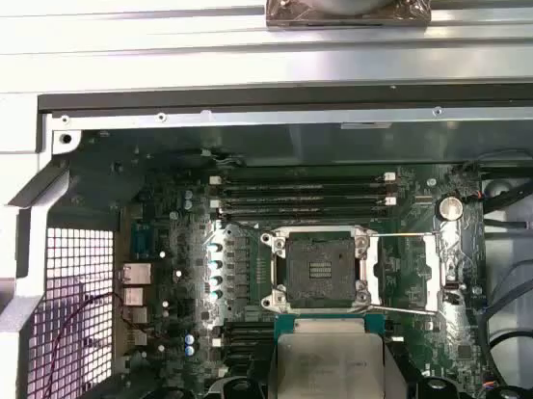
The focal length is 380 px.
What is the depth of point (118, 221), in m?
0.31
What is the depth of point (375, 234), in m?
0.33
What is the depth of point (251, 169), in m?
0.34
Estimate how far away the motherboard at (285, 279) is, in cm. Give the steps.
Real size ~ 28.5 cm
Endpoints: (150, 280), (485, 278)
Size in the image = sqrt((485 - 150)**2 + (280 - 278)**2) = 335 px
Distance from the camera = focal length * real size / size in the image = 380 * 28.5 / 335 = 32.3 cm
